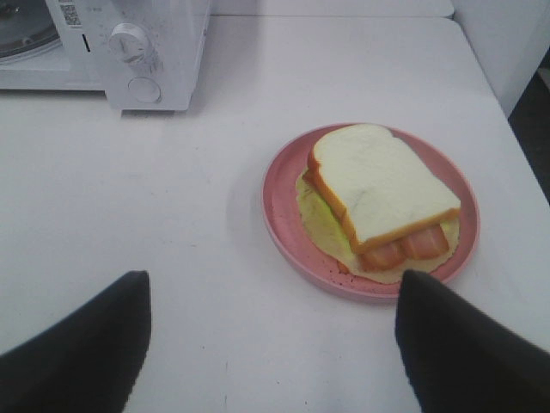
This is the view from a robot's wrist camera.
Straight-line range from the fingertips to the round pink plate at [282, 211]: 316 millimeters.
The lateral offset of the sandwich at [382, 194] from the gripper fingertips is 103 millimeters to the right.
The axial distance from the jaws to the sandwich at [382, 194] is 261 millimeters.
